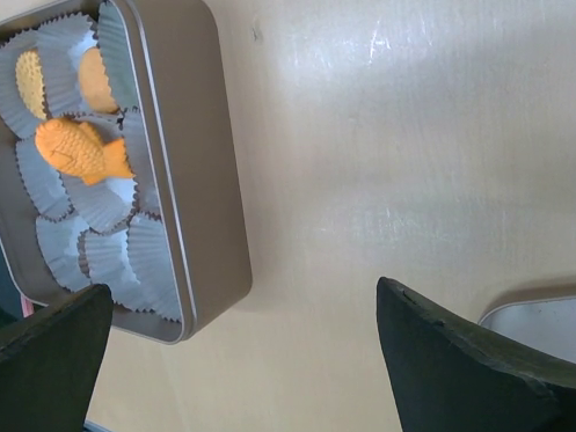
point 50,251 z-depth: 34.2 centimeters
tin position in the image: 198,148
